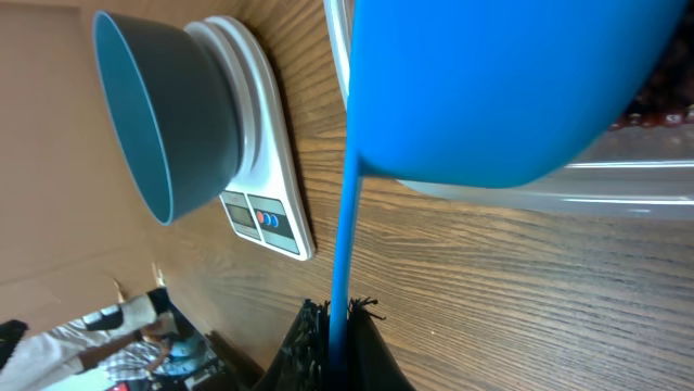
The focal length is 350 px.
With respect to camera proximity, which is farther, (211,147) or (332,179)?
(332,179)

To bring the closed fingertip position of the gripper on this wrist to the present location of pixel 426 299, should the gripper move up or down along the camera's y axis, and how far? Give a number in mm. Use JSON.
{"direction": "down", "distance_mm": 35}

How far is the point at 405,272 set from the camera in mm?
242

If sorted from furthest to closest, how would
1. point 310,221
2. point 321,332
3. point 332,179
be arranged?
point 310,221 > point 332,179 > point 321,332

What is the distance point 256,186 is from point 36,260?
84.5 cm

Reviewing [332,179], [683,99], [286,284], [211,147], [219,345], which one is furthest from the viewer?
[219,345]

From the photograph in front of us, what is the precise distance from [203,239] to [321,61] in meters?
0.44

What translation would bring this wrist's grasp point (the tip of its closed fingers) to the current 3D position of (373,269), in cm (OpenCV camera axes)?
(2.3, 2.3, 17.3)

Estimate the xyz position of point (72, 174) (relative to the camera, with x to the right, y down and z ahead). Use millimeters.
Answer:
(-681, -49, 872)

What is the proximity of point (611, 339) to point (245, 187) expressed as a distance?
0.975ft

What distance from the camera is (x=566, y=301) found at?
0.540ft

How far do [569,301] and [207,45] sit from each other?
28.9 cm

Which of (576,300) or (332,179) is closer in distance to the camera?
(576,300)

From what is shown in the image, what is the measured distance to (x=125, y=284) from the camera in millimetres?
991

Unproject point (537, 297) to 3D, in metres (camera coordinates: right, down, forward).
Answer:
(0.097, 0.052, 0.175)

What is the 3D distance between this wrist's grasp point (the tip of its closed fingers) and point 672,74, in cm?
11.2

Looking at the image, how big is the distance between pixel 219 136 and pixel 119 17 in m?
0.10

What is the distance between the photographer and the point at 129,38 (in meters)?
0.22

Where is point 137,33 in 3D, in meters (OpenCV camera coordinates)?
(-0.134, -0.104, 0.226)

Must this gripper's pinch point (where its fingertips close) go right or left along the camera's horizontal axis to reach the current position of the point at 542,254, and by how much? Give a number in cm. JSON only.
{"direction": "right", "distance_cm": 9.5}

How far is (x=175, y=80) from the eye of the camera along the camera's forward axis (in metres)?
0.23

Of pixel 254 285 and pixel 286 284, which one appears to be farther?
pixel 254 285

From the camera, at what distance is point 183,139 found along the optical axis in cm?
23.1

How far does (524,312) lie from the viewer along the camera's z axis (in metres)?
0.18

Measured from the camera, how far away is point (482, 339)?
208 millimetres

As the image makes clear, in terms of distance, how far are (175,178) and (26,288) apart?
89.9 cm

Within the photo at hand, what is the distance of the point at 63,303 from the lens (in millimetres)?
883
